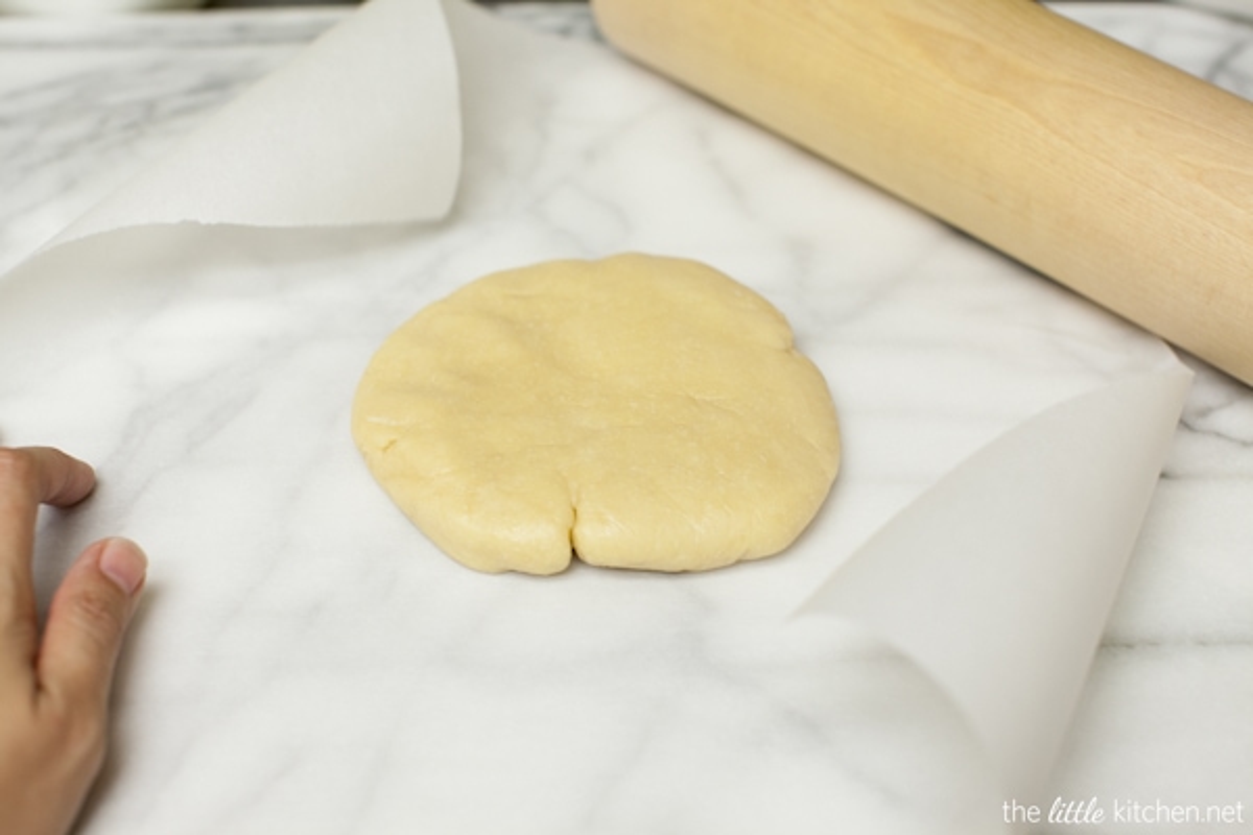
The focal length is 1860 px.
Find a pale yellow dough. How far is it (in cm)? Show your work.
Location: (600, 418)
Opposite edges: (353, 410), (834, 426)
Size in the image = √((834 − 353)² + (426 − 410)²) = 481 px
Real size ≈ 14.0 cm
Depth = focal length × real size ÷ size in the image = 1860 × 14.0 ÷ 481 = 54.1 cm
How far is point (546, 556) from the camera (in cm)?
51.1
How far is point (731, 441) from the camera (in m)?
0.54
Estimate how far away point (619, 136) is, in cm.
70.2
